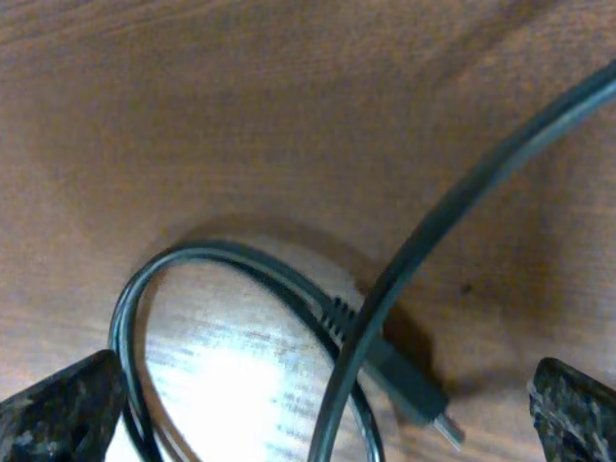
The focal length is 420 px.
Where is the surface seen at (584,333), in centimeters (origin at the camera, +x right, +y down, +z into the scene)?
(7.1, 2.6, 10.2)

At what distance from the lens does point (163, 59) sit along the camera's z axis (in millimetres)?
161

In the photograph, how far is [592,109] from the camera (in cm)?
9.2

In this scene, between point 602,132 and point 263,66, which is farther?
point 263,66

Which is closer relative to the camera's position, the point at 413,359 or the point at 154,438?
the point at 413,359

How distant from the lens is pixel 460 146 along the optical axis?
11.0 centimetres

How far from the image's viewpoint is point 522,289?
0.355 ft

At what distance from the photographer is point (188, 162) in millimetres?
163

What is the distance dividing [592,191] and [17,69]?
252mm

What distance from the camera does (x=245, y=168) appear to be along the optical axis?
0.490 ft

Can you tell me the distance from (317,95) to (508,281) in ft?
0.258

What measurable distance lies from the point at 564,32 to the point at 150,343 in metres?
0.193

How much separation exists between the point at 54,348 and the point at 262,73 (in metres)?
0.202

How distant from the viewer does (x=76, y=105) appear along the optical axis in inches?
7.61

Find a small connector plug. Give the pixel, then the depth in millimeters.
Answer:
(410, 383), 123 millimeters

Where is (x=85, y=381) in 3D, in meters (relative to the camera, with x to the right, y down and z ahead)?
(-0.042, 0.029, 0.082)

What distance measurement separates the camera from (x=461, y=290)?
117mm

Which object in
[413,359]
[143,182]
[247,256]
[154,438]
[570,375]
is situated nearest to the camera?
[570,375]
